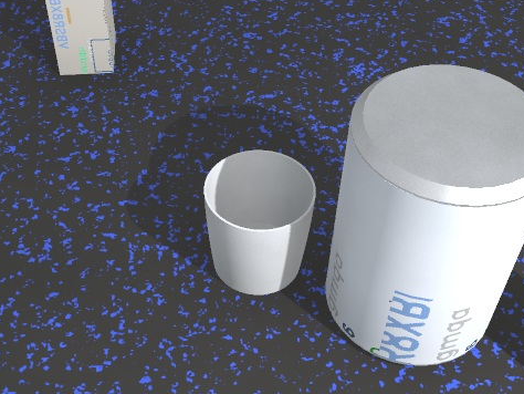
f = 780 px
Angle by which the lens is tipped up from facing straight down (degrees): 43
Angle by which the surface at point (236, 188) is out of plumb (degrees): 4
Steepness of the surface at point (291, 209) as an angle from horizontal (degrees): 85
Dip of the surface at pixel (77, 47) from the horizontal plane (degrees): 90
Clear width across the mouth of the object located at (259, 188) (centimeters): 4.7
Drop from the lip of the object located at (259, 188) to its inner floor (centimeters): 4.6
